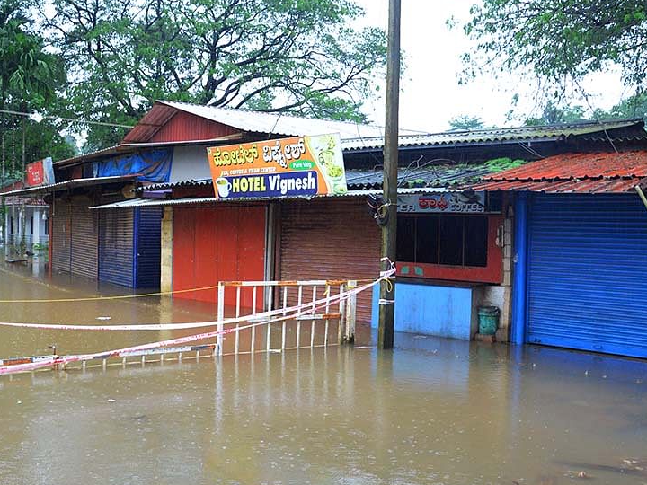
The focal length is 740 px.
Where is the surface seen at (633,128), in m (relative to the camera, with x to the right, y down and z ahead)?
(5.51, -2.02, 13.44)

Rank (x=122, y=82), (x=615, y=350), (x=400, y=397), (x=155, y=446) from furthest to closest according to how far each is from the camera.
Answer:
(x=122, y=82)
(x=615, y=350)
(x=400, y=397)
(x=155, y=446)

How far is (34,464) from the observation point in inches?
228

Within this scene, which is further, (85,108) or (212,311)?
(85,108)

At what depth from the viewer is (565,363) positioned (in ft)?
36.2

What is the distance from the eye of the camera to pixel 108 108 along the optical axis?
118ft

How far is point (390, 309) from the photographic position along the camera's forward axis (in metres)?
11.5

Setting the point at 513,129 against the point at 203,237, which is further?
the point at 203,237

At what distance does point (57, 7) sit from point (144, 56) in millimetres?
7312

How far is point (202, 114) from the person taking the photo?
1923 cm

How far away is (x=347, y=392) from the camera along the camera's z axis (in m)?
8.77

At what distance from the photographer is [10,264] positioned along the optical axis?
3127cm

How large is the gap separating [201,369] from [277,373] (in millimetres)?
1019

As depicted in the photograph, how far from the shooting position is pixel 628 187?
9.52m

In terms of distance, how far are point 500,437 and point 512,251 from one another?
621 centimetres

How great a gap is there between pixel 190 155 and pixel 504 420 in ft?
45.1

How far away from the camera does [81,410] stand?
7.51 metres

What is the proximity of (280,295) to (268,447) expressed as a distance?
9948mm

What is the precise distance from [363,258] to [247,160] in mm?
3167

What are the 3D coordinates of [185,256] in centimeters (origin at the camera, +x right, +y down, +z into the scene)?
(-376, 38, 1994)

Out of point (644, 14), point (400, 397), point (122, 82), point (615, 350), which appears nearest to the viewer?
point (400, 397)

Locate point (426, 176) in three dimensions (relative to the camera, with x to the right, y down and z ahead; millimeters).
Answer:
(1828, -1178, 13305)
